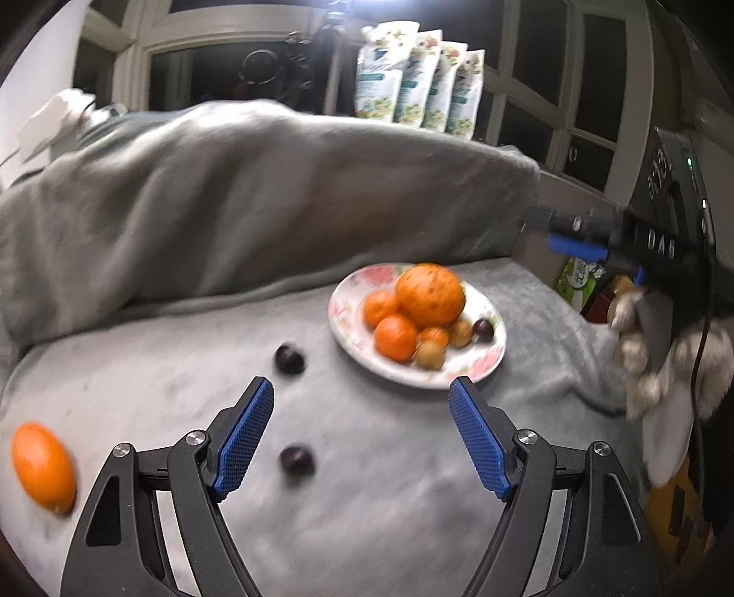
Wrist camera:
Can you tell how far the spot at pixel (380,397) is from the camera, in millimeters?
226
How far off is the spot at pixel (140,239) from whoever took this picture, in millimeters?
198
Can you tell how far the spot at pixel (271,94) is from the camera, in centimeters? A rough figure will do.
86
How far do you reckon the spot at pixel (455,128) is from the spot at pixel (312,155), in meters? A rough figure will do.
0.40
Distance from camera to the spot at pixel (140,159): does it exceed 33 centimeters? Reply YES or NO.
NO
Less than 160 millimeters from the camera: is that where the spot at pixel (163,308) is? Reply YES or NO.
NO
